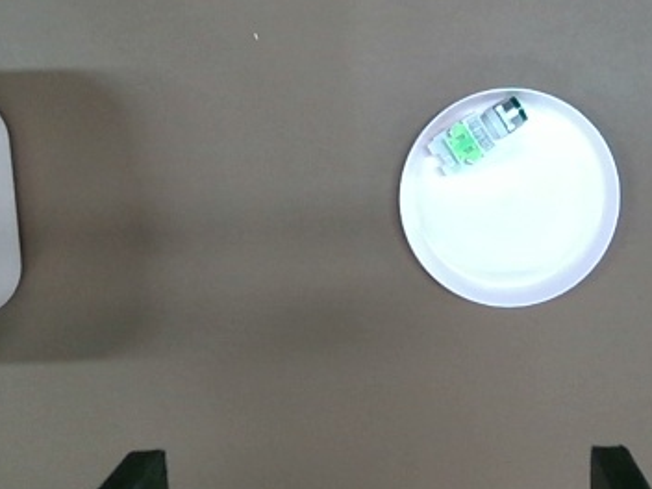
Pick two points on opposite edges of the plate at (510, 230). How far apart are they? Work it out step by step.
Actual size ≈ 18.4 cm
Opposite edges: (401, 198), (619, 198)
Apparent size = 619 − 401 = 218 px
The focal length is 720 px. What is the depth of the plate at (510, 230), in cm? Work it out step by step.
Depth = focal length × actual size ÷ apparent size = 720 × 18.4 ÷ 218 = 60.8 cm
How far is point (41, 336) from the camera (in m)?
0.64
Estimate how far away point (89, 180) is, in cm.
62.5
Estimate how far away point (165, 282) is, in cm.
63.3
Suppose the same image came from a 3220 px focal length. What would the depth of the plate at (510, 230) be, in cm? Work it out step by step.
Depth = focal length × actual size ÷ apparent size = 3220 × 18.4 ÷ 218 = 271.8 cm
